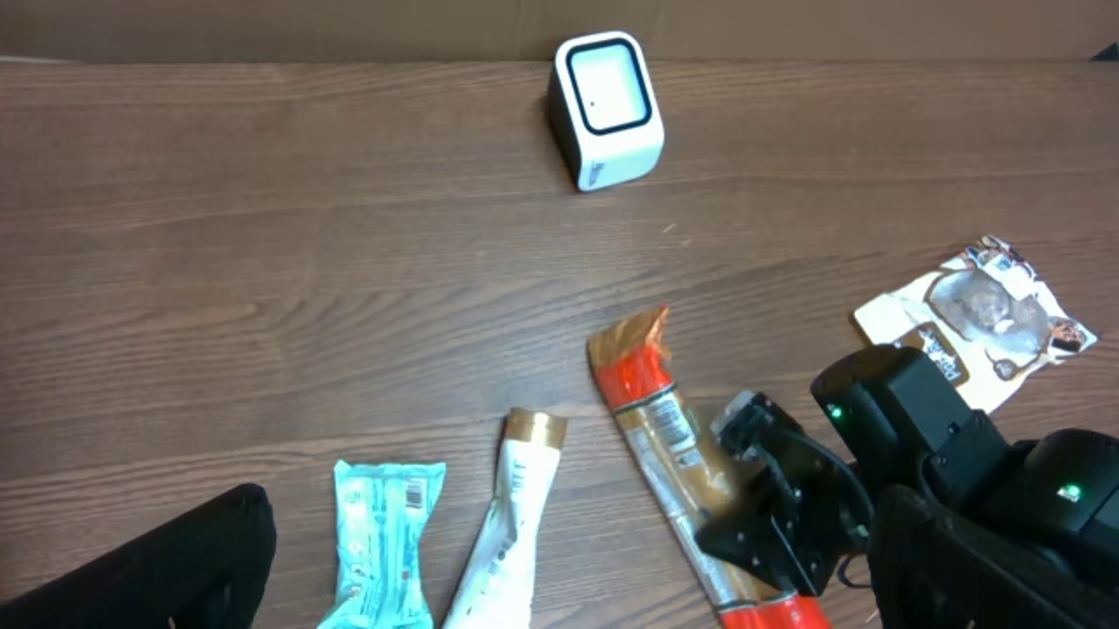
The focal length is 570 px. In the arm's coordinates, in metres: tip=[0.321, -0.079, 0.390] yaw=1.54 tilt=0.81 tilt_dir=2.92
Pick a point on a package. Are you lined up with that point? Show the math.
Package: pixel (387, 495)
Where the gripper would land if lowered vertically: (464, 514)
Error right in the image ~ -0.060 m
Error up in the image ~ 0.014 m
Image right, in the arm's axes = (cos(yaw), sin(yaw)) = (cos(1.54), sin(1.54)) = (0.031, 1.000)
Image up, in the arm's axes = (-sin(yaw), cos(yaw)) = (-1.000, 0.031)
Move = error right * image right + error up * image up = -0.060 * (0.031, 1.000) + 0.014 * (-1.000, 0.031) = (-0.016, -0.060) m
Target = tip + move = (0.321, -0.079) + (-0.016, -0.060) = (0.305, -0.139) m
Length of the move = sqrt((-0.016)**2 + (-0.060)**2) = 0.062 m
Lined up (within 0.02 m)? 0.062 >= 0.02, so no
